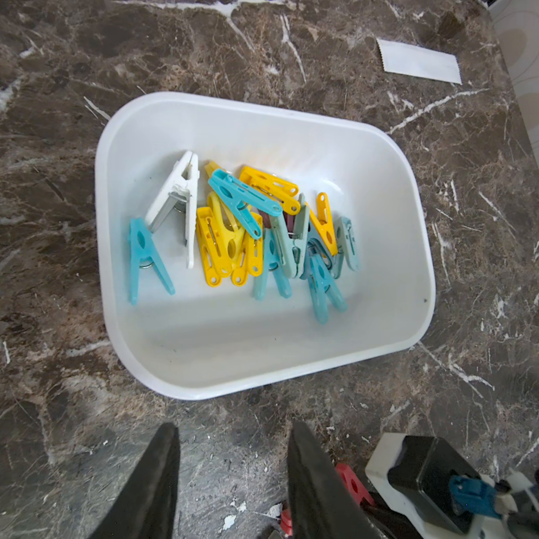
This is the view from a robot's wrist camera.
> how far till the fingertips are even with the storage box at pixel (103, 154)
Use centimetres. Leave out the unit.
10.2
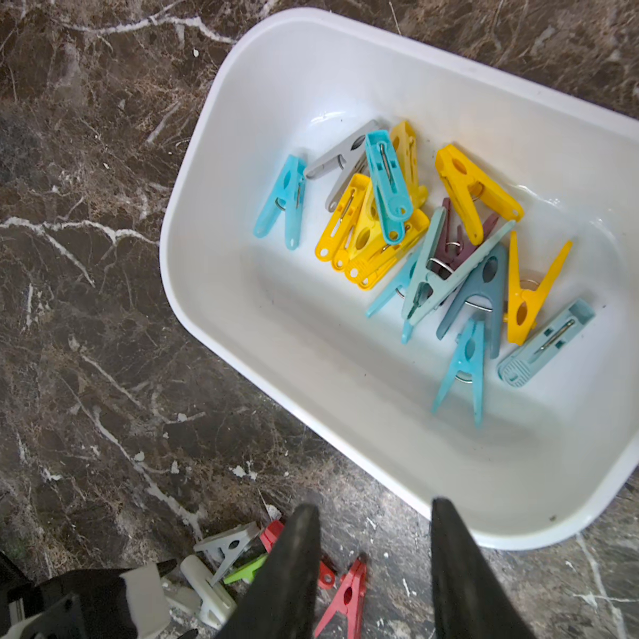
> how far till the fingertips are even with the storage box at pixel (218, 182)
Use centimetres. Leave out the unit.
16.0
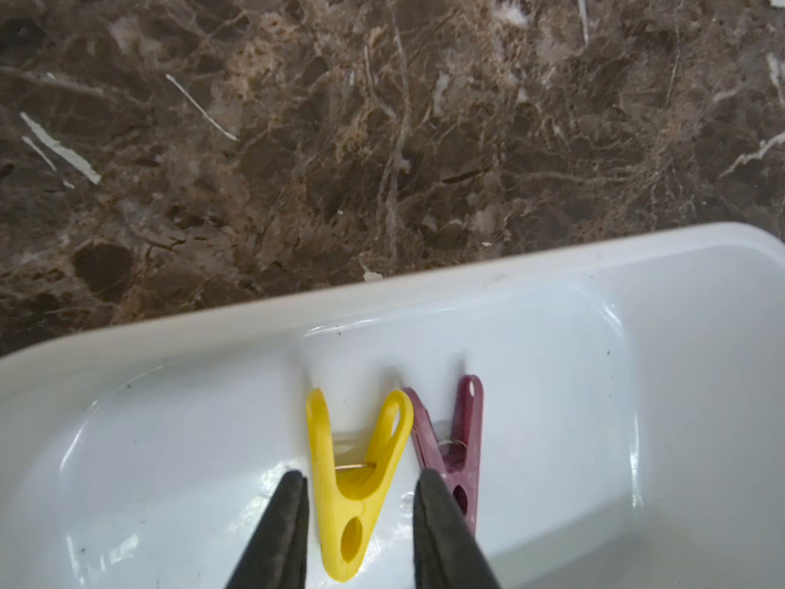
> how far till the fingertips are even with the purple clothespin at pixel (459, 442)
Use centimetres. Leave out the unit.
4.3
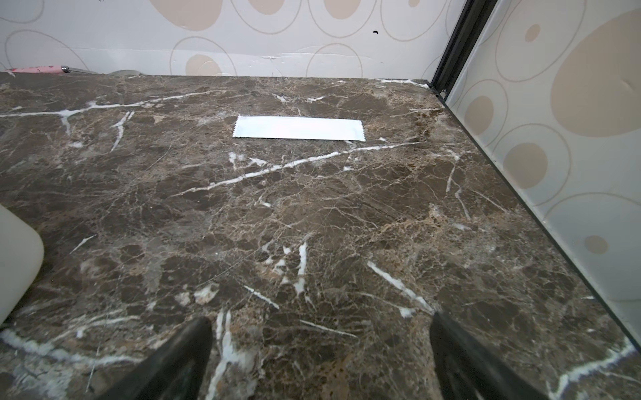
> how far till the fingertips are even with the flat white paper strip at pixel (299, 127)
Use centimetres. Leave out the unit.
22.7
